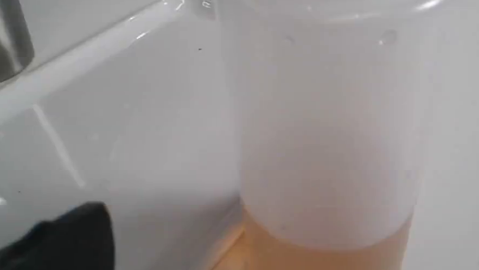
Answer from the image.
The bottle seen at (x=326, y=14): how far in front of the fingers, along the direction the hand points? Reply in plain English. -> The bottle seen at (x=326, y=14) lies ahead of the gripper tips, along the gripper axis, by 0.6in.
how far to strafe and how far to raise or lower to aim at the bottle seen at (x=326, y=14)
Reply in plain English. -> You point straight at the bottle seen at (x=326, y=14) after moving 0.2in to the right and 2.1in up.
